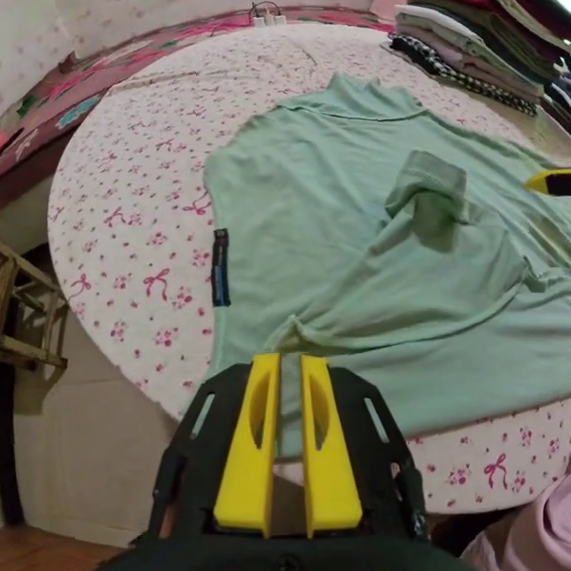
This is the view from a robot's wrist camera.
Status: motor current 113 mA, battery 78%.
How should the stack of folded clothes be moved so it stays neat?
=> Support it from underneath and keep it level.
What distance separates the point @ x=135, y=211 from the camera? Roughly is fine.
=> 222 millimeters
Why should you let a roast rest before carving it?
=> Resting helps the meat keep more of its juices when it is cut.
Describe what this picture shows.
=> A gripper with yellow fingers is over a pale green garment spread on a round table with a pink-and-white floral cover, with a stack of folded clothes nearby.
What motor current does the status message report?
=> 113 mA
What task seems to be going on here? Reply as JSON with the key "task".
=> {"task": "folding clothes"}
